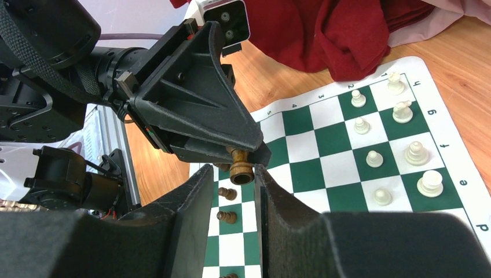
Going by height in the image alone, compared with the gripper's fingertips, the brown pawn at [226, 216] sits lower.
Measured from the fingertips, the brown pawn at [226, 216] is 18.1 centimetres away.
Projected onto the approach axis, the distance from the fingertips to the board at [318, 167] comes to 8.0 centimetres.
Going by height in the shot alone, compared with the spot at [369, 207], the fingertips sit higher.
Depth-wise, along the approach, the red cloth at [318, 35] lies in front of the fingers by 19.8 centimetres.
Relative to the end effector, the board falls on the right.
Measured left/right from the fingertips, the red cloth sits 9.3 centimetres right.
